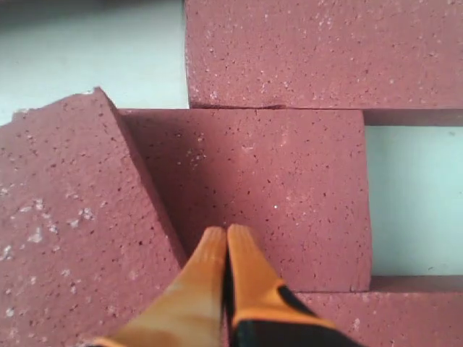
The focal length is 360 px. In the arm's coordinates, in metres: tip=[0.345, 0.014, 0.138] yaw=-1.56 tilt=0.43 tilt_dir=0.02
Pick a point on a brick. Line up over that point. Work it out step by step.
Brick: pixel (89, 251)
Where the gripper would land: (226, 218)
Gap right in the image ≈ -0.068 m
Gap up in the image ≈ -0.012 m
Image right, in the arm's axes = (cos(yaw), sin(yaw)) = (cos(-1.56), sin(-1.56)) = (0.011, -1.000)
Image up, in the arm's axes = (-sin(yaw), cos(yaw)) = (1.000, 0.011)
Move = gap right × image right + gap up × image up = -0.068 × (0.011, -1.000) + (-0.012) × (1.000, 0.011) = (-0.013, 0.068) m
Target = tip + move = (0.345, 0.014) + (-0.013, 0.068) = (0.332, 0.082) m
Distance to move = √((-0.013)² + 0.068²) = 0.069 m
Lined up before moving (within 0.02 m)? 0.069 ≥ 0.02, so no
